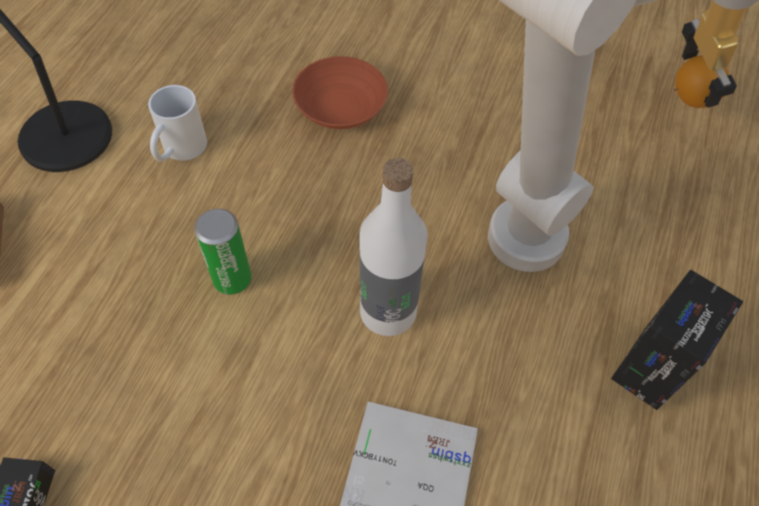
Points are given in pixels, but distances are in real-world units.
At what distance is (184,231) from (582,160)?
609 millimetres

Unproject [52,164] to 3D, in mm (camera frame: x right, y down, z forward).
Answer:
(-484, -131, 1053)

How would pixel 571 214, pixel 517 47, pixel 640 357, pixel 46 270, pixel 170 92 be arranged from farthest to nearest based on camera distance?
pixel 517 47 → pixel 170 92 → pixel 46 270 → pixel 571 214 → pixel 640 357

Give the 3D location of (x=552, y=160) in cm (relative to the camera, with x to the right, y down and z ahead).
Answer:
(19.2, -10.2, 78.9)

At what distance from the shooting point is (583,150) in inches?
43.78

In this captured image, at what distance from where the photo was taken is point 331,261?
995 millimetres

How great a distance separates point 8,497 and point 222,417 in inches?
9.57

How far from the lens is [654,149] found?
1117mm

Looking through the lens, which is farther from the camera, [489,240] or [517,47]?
[517,47]

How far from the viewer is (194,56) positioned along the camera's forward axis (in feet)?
3.949

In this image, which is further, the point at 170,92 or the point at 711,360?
the point at 170,92

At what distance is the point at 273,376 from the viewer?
2.961ft

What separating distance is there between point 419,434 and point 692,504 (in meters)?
0.328

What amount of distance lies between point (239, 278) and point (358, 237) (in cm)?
18.3

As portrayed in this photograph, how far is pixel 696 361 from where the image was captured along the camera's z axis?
2.532ft

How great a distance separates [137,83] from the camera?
1.168 m

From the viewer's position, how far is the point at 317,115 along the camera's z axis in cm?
113.0
